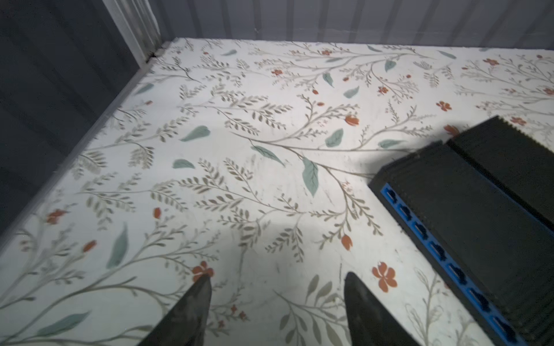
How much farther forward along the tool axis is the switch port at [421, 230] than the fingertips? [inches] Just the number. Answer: 1.6
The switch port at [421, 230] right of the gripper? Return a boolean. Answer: True
